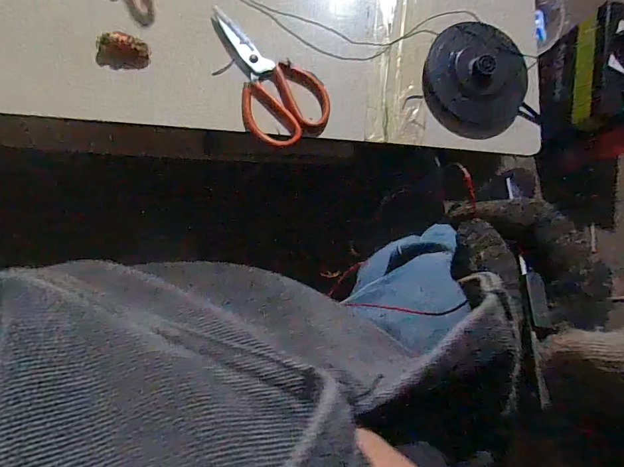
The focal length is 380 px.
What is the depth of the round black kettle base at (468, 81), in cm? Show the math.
Endpoints: (476, 21), (476, 140)
True size ≈ 15.7 cm
Size in pixels = 140 − 21 = 119 px
Distance from the camera = focal length × true size ÷ size in pixels = 380 × 15.7 ÷ 119 = 50.1 cm
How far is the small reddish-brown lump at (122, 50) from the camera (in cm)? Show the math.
Endpoints: (96, 50), (150, 50)
True size ≈ 6.5 cm
Size in pixels = 150 − 96 = 54 px
Distance from the camera = focal length × true size ÷ size in pixels = 380 × 6.5 ÷ 54 = 45.7 cm
